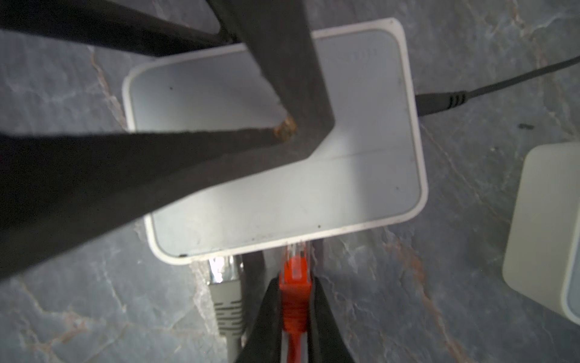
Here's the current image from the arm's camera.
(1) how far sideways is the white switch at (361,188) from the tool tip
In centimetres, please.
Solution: Right 2.7 centimetres
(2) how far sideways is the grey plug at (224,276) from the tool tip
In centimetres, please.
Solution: Left 2.9 centimetres
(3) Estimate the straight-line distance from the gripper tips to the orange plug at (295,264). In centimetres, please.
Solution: 1.8 centimetres
